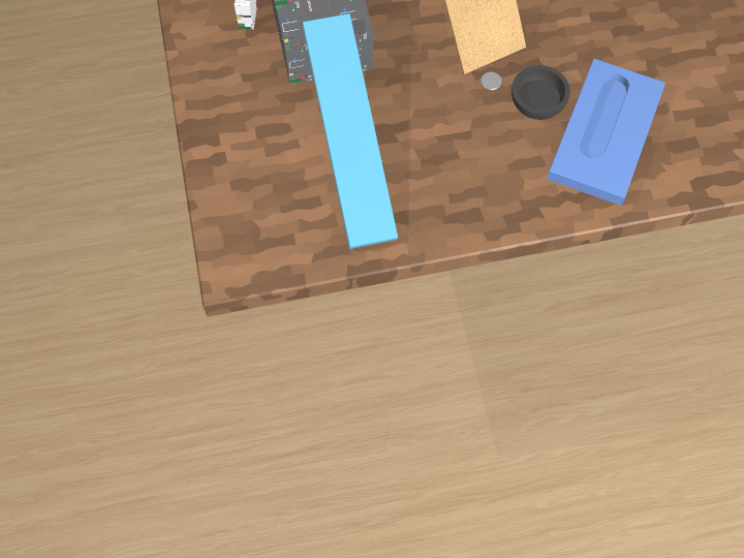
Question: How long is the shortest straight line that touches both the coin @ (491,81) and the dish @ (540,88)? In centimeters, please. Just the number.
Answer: 1.4

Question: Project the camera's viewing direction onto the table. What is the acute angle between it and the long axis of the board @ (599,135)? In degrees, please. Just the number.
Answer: 22

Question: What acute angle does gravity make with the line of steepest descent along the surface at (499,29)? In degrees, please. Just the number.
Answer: 39

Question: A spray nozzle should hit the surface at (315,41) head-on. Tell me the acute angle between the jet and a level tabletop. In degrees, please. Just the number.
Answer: 73

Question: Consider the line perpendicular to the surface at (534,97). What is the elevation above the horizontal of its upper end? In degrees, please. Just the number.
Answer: 90

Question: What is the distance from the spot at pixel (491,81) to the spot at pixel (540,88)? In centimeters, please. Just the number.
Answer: 5.0

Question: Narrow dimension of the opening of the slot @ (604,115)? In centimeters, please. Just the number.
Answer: 2.5

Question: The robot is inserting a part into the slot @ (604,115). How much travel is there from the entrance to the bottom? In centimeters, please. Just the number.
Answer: 1.1

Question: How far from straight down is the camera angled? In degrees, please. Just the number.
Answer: 23

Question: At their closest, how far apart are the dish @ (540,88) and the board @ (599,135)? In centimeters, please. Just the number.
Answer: 0.8

